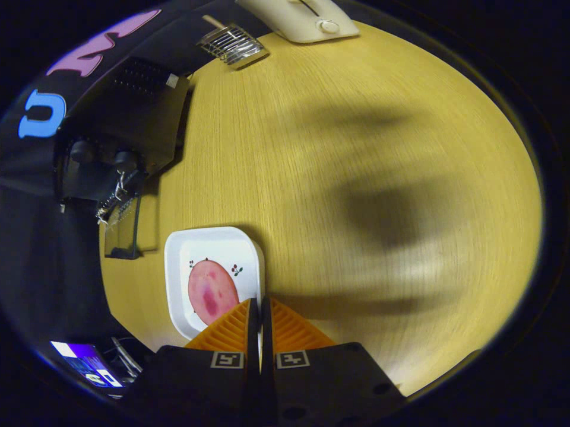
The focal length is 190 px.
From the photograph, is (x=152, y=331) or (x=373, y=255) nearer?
(x=373, y=255)

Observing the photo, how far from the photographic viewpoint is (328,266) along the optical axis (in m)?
0.151

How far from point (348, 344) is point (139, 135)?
30.6cm

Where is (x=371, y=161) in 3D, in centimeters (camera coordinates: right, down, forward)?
(7.1, -4.9, 14.2)

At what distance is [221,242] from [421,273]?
18.8 centimetres

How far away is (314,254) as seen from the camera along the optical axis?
15.7 cm

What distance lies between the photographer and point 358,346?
63 mm

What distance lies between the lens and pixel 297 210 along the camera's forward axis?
16.7cm

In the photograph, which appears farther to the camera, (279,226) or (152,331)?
(152,331)

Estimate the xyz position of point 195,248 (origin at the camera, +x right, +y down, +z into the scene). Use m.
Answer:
(-0.103, 0.046, 0.206)

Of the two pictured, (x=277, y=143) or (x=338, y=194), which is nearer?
(x=338, y=194)

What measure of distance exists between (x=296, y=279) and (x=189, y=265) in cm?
13.3

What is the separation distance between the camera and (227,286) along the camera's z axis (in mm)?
174

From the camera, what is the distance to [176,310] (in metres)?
0.190

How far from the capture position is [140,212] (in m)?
0.302

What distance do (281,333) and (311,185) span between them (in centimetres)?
13.0

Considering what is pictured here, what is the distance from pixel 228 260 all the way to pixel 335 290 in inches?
4.18

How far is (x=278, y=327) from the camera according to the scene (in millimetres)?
97

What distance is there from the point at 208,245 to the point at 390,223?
0.179 metres

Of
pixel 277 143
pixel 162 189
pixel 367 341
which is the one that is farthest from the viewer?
pixel 162 189

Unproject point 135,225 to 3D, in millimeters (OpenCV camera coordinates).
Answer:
(-215, 18, 221)

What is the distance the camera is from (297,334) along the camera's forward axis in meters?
0.089

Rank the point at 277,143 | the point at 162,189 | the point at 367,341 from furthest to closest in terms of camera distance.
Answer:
the point at 162,189, the point at 277,143, the point at 367,341
